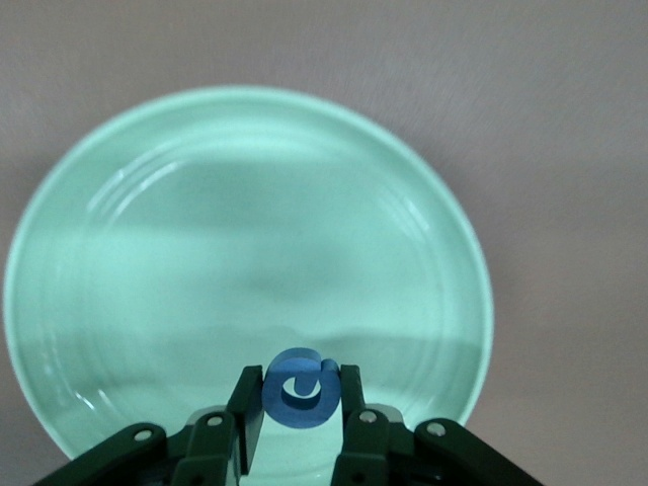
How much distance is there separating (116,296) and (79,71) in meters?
0.096

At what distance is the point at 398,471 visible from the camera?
105mm

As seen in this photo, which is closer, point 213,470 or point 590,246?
point 213,470

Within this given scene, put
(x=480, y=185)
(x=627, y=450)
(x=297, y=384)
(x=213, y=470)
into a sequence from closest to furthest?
(x=213, y=470) → (x=297, y=384) → (x=480, y=185) → (x=627, y=450)

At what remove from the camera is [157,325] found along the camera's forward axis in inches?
7.12

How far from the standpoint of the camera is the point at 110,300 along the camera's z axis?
0.582 ft

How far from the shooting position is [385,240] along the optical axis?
6.74 inches

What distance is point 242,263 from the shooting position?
175 millimetres

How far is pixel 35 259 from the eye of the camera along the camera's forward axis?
0.159m

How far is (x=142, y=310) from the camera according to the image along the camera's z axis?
17.9 cm

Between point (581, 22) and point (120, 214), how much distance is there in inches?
8.10

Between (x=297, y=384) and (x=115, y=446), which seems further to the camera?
(x=297, y=384)

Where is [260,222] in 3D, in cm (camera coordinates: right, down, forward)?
(-2.9, -1.0, 17.1)

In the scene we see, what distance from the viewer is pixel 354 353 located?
184mm

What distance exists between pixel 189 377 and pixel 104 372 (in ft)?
0.128

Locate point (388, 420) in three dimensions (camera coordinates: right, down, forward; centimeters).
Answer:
(1.8, 5.2, 11.6)

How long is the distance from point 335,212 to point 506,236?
79 millimetres

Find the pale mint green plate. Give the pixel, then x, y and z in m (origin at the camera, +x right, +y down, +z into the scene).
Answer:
(204, 254), at (-0.054, 0.004, 0.174)
